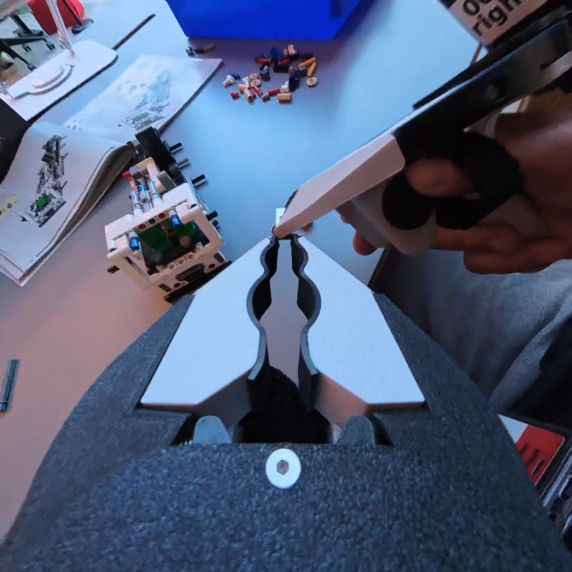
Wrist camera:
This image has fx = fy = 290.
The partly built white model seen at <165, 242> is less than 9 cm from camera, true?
no
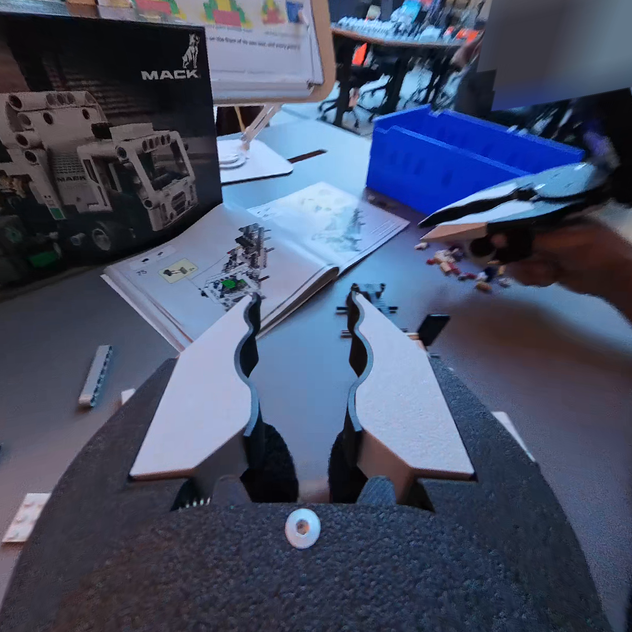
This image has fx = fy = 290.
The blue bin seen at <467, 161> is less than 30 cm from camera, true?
no
